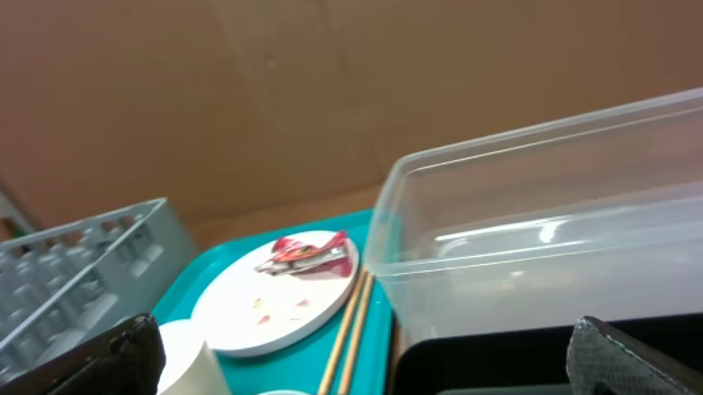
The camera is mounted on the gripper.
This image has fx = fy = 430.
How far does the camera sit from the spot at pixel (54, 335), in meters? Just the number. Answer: 0.422
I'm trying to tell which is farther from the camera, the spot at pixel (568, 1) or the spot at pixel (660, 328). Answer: spot at pixel (568, 1)
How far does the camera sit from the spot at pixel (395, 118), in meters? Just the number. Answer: 0.604
